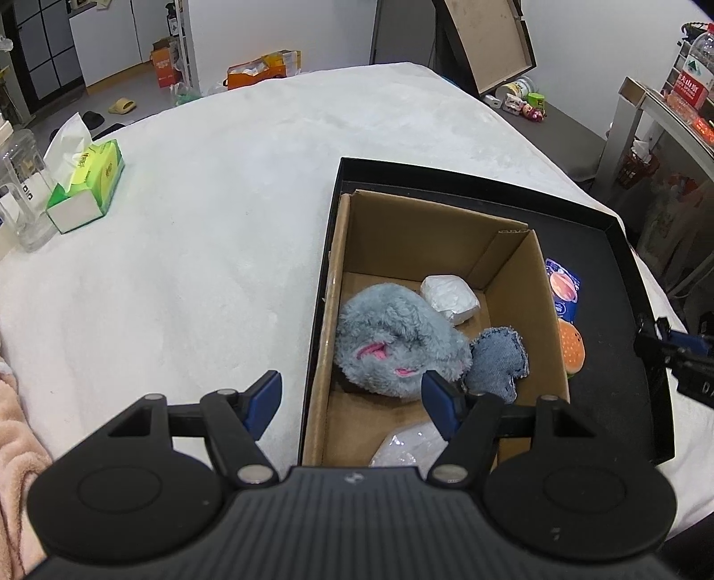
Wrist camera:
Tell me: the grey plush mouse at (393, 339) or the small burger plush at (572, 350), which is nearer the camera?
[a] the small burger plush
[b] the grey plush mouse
b
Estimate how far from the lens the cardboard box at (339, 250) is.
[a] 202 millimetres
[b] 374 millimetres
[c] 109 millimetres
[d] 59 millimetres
a
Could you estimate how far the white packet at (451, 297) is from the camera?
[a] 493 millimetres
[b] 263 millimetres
b
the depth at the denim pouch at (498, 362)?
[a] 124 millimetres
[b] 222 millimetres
b
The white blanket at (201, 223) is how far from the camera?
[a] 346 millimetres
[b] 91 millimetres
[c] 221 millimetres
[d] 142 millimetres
a
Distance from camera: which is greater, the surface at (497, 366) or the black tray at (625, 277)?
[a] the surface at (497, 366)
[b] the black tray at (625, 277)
b
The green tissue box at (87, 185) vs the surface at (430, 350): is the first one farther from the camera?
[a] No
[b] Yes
b
